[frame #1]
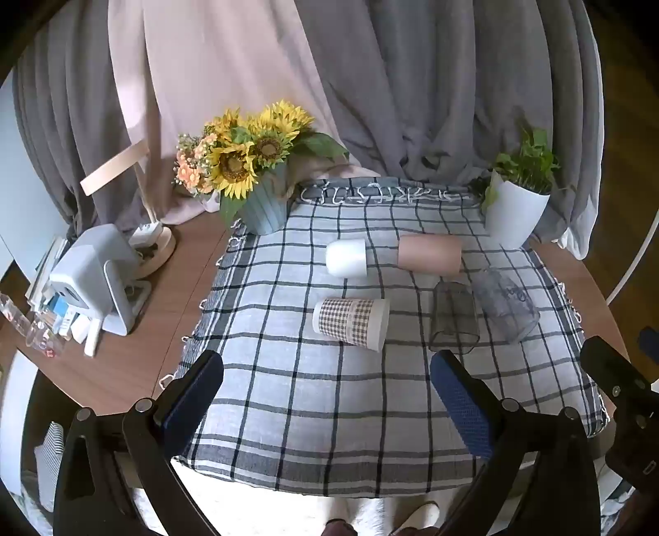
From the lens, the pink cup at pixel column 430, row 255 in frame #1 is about 38.9 centimetres away.
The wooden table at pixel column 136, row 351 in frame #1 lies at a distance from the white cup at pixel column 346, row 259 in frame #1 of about 42.3 centimetres.
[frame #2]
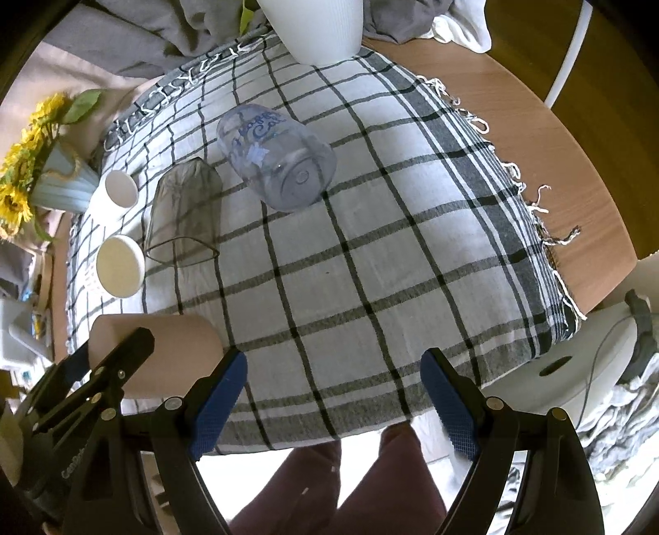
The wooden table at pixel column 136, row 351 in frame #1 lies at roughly 36.3 centimetres from the camera.
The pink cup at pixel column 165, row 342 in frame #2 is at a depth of 14.8 centimetres.
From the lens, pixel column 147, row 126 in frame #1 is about 44.1 centimetres away.
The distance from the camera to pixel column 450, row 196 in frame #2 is 19.5 centimetres.
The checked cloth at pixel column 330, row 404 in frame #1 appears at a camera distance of 29.4 centimetres.
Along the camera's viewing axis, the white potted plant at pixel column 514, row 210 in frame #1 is 39.2 centimetres out.
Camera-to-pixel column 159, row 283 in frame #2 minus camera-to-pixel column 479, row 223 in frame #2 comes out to 5.1 centimetres.
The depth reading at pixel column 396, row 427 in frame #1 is 26.4 centimetres.
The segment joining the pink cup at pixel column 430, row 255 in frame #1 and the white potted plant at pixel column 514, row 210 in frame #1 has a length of 23.0 centimetres.
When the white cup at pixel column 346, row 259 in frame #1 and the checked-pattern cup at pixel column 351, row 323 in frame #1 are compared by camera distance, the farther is the white cup.
